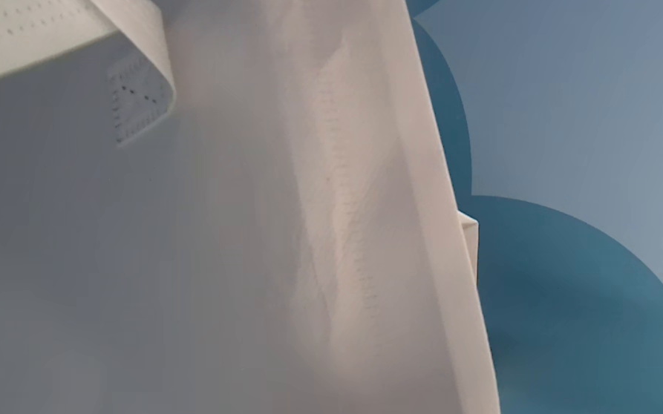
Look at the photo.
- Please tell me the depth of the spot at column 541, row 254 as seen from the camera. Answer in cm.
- Roughly 61.5 centimetres.
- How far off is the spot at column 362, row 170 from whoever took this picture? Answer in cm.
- 12.6 centimetres.
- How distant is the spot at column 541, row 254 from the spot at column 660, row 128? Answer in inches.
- Looks like 7.8 inches.
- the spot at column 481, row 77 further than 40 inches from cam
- No.
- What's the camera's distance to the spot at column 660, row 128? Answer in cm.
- Somewhere near 51.1 centimetres.
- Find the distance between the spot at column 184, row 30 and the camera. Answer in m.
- It's 0.158 metres away.
